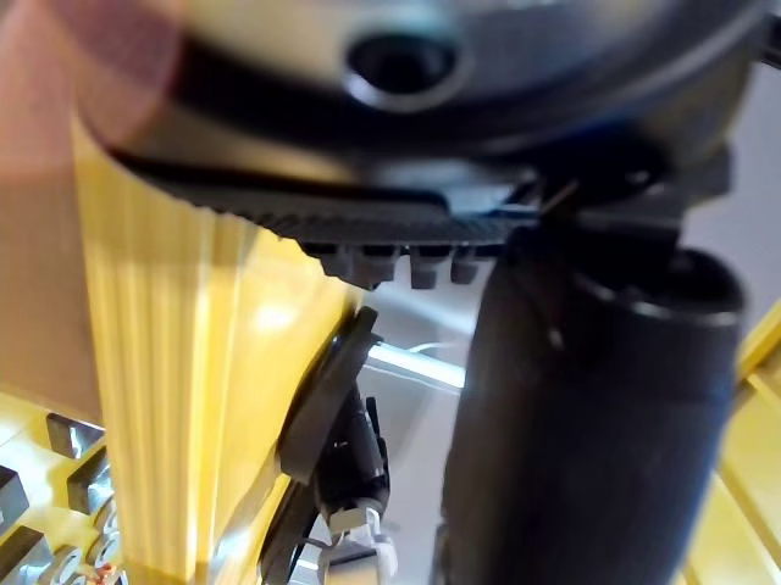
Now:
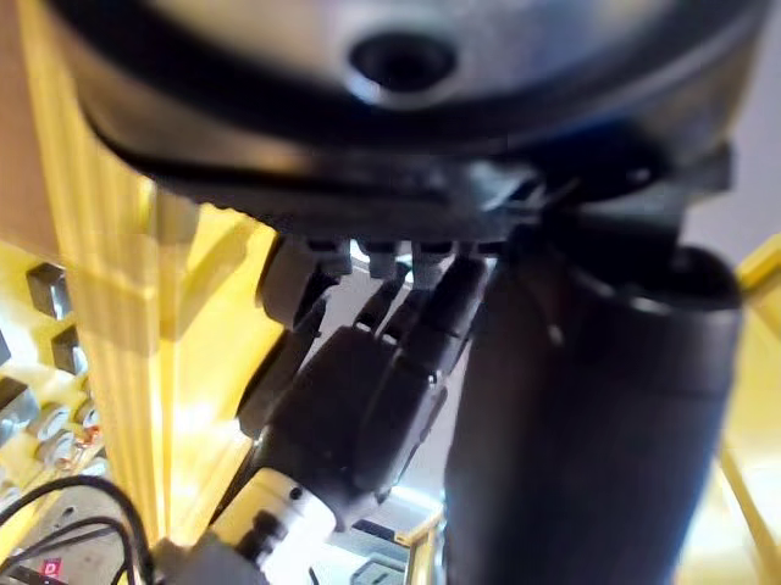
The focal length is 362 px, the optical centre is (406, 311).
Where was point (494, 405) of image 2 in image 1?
on the gripper
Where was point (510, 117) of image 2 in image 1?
on the gripper
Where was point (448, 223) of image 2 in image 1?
on the gripper
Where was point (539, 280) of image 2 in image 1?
on the gripper
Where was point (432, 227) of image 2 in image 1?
on the gripper
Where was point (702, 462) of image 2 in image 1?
on the gripper
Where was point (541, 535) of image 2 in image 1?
on the gripper
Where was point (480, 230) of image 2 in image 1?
on the gripper
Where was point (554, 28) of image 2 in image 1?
on the gripper
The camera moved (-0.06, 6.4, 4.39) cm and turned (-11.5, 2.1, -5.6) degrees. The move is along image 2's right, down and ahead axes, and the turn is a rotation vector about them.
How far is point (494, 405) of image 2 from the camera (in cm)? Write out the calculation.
In image 1: it moves with the camera, so can't triangulate
Depth ~ 5.6 cm
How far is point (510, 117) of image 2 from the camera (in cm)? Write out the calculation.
In image 1: it moves with the camera, so can't triangulate
Depth ~ 4.7 cm
